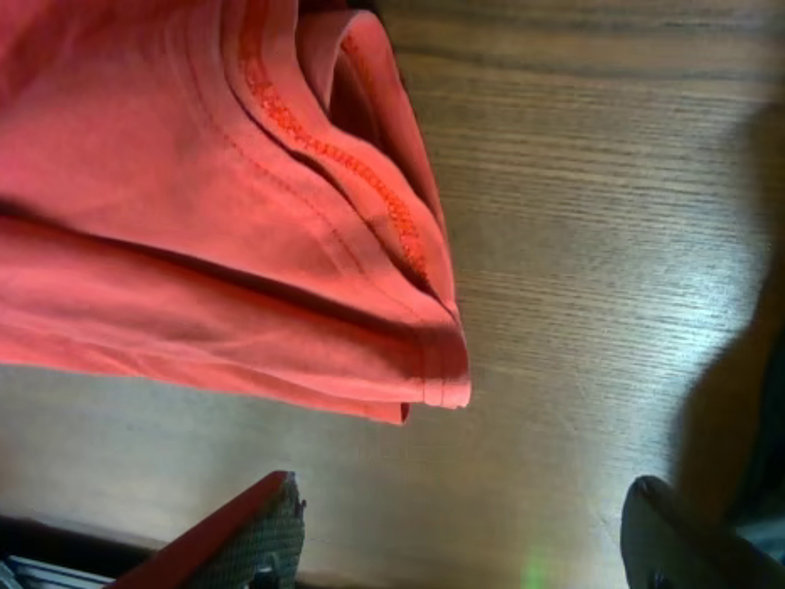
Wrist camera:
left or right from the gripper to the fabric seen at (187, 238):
left
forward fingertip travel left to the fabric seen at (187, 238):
8.0 centimetres
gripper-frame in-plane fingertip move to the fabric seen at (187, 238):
left: 8.0 centimetres / up: 2.2 centimetres
